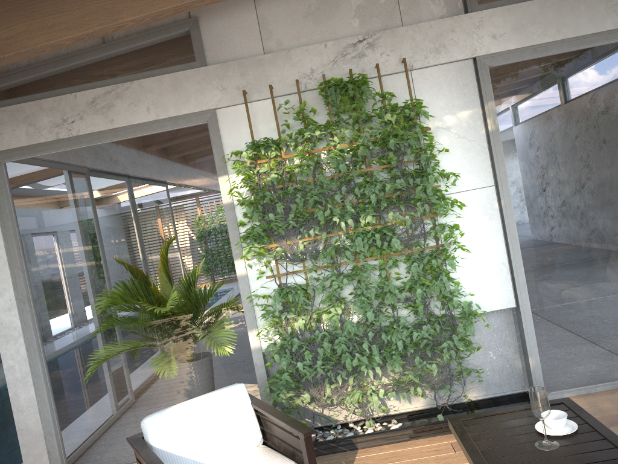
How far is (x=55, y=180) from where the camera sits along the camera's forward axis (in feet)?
13.7

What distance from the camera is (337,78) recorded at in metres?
3.91

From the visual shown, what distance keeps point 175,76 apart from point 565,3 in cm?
294

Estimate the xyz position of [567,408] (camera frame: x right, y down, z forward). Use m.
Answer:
(1.44, 0.98, 2.98)

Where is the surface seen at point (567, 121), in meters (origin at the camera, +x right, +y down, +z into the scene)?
(1.94, -0.83, 4.03)

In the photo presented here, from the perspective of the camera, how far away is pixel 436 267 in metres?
3.88

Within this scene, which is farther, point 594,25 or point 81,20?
point 594,25

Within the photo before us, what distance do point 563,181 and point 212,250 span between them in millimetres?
2732

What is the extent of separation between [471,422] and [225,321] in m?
1.99

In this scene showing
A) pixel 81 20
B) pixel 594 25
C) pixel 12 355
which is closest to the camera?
pixel 81 20

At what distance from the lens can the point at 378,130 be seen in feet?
12.5

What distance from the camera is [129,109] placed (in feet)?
13.4

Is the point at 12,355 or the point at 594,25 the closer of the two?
the point at 594,25

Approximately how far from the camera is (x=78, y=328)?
4.23m

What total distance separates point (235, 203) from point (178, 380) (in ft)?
4.81

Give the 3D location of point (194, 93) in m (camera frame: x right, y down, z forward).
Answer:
(-0.87, -1.05, 4.06)

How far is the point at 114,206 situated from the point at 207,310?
3.55ft

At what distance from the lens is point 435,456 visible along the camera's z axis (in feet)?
11.7

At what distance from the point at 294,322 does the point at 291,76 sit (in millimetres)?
1848

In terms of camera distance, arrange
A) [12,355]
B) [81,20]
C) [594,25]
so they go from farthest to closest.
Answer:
[12,355]
[594,25]
[81,20]

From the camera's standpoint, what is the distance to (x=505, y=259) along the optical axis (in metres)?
4.07

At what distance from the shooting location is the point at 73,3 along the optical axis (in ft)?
11.7

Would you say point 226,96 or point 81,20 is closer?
point 81,20
